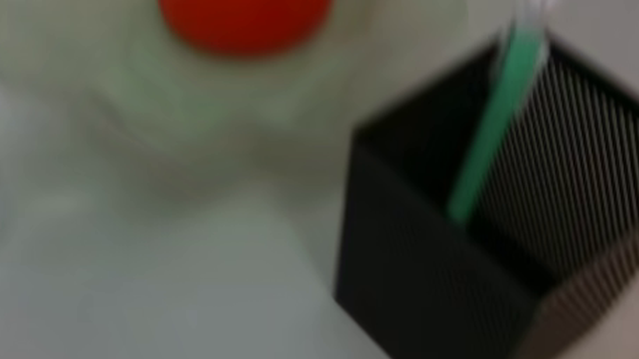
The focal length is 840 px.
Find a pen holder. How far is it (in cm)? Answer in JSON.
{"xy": [474, 306], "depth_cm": 24.2}
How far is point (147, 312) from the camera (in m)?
0.336
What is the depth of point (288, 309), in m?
0.332
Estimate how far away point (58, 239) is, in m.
0.358
